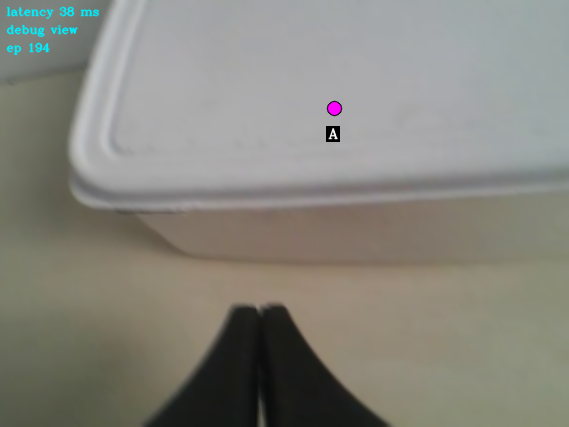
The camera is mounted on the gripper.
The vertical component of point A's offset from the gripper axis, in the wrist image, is 2 inches up.
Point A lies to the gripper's right.
